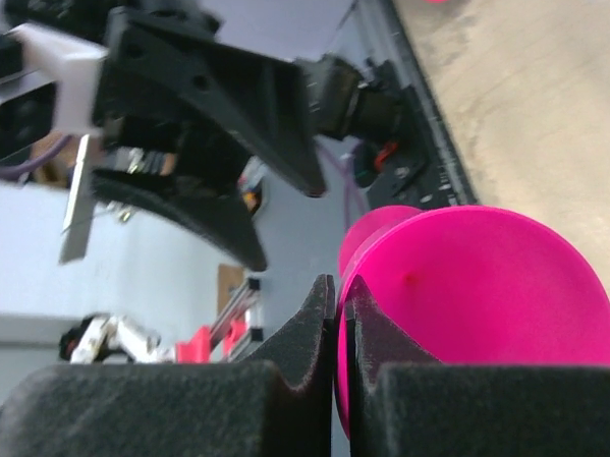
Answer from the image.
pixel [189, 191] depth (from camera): 29.9 centimetres
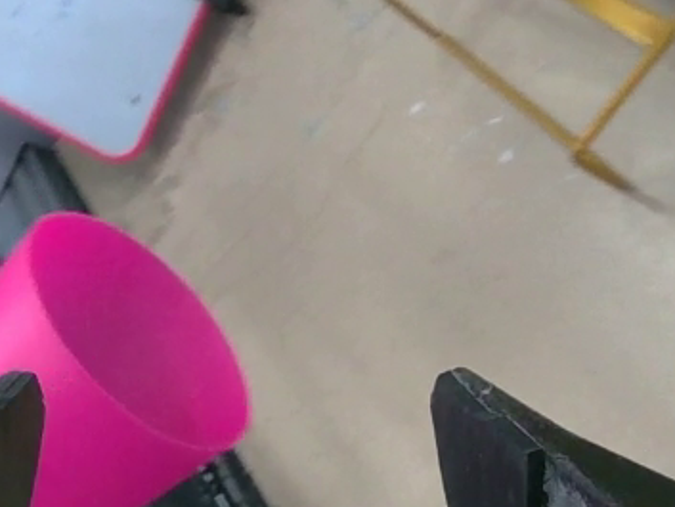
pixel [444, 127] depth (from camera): 44.8 centimetres
